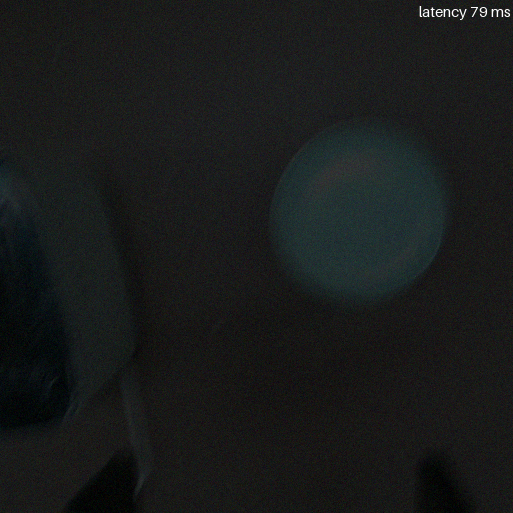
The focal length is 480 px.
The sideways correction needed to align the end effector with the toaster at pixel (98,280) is 0.20 meters to the left.
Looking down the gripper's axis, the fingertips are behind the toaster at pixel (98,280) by 0.31 meters.
